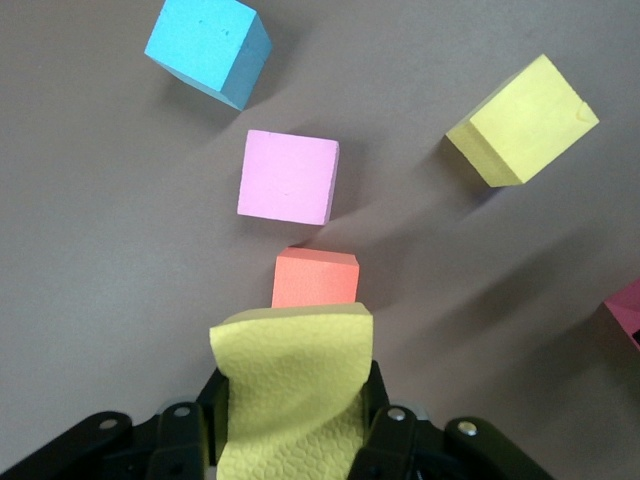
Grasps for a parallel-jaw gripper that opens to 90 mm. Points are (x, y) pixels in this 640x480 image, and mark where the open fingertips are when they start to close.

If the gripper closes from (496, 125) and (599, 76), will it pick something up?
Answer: No

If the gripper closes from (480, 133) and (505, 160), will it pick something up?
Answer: No

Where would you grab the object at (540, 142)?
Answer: [[486, 80], [542, 171]]

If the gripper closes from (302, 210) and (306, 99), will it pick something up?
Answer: No

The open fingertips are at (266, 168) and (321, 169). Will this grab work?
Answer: No

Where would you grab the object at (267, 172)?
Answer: [[238, 172], [346, 188]]

